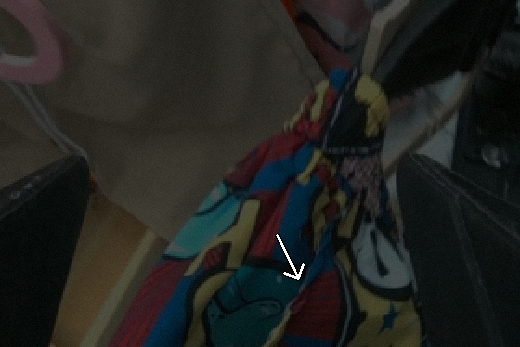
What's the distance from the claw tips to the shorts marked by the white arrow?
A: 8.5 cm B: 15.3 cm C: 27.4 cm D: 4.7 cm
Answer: A
